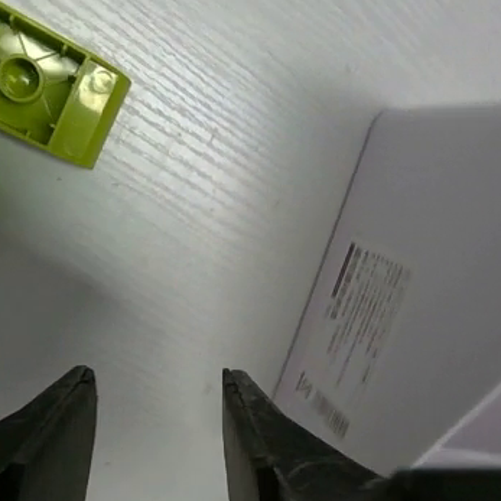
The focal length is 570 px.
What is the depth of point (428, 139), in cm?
18.5
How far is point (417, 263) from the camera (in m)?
0.175
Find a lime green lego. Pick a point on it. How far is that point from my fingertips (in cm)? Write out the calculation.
Where the fingertips would meet: pixel (158, 381), depth ≈ 14.9 cm
Lime green lego: pixel (26, 81), depth ≈ 17.2 cm
Forward = object depth − fingertip depth = 17.2 − 14.9 = 2.3 cm
Right of the fingertips ≈ -4.1 cm
Down from the fingertips ≈ -8.8 cm
Distance = √(forward² + right² + down²) = √(2.3² + (-4.1)² + (-8.8)²) = 10.0 cm
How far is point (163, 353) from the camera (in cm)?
22.9
